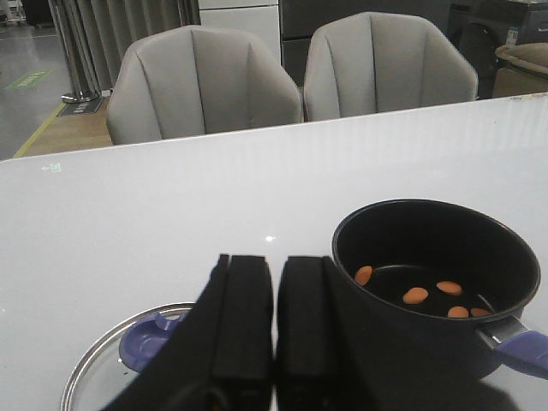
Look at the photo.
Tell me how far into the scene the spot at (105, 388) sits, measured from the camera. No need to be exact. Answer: The spot at (105, 388) sits 37cm from the camera.
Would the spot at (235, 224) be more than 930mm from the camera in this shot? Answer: no
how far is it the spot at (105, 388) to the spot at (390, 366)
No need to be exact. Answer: The distance separating the spot at (105, 388) and the spot at (390, 366) is roughly 38cm.
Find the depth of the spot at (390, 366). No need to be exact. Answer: The depth of the spot at (390, 366) is 7cm.
